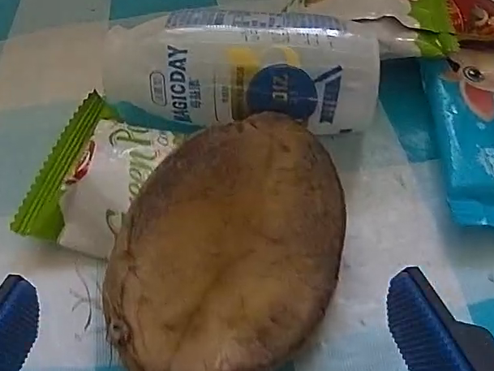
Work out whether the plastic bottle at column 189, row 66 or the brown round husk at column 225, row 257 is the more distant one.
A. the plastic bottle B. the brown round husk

A. the plastic bottle

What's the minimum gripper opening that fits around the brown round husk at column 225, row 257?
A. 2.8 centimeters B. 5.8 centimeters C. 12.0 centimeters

B. 5.8 centimeters

